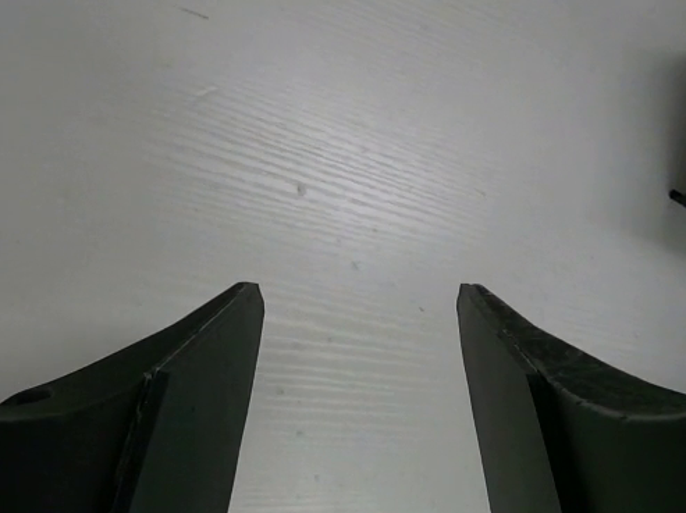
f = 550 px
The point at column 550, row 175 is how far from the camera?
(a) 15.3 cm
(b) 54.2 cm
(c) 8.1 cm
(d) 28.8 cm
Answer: d
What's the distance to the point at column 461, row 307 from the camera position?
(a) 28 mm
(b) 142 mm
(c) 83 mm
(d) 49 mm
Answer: b
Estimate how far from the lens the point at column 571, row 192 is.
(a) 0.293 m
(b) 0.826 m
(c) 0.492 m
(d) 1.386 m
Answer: a
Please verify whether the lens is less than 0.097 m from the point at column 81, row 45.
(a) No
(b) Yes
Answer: a
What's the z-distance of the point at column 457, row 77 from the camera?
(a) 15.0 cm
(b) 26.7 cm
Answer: b
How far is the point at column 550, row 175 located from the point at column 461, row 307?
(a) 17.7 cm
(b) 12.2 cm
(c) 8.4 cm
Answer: a
